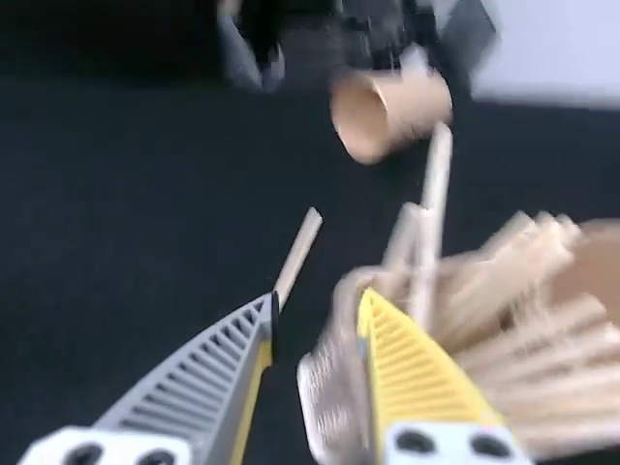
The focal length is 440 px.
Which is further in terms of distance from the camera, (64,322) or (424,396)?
(64,322)

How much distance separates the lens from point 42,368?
29.3cm

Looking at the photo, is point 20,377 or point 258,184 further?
point 258,184

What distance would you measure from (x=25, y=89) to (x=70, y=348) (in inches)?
9.28

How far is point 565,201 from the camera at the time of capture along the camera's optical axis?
0.384 meters

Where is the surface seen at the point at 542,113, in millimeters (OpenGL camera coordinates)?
(234, 109, -425)

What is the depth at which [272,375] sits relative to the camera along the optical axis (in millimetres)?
303

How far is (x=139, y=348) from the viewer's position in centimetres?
30.3

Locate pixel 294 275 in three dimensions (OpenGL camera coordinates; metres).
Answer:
(-0.003, -0.037, -0.336)

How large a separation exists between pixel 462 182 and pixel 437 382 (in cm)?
32.3

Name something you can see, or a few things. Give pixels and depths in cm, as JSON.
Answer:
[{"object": "cup", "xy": [388, 111], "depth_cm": 35.9}, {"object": "chopstick", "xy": [296, 255], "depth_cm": 34.3}]

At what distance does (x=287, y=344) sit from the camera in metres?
0.313

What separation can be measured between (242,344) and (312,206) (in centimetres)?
26.0

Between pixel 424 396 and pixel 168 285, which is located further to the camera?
pixel 168 285

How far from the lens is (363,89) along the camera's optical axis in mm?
394

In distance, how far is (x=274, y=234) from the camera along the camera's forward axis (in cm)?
34.9

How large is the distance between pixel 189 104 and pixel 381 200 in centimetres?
19.0

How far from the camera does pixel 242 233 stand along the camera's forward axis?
0.347 m
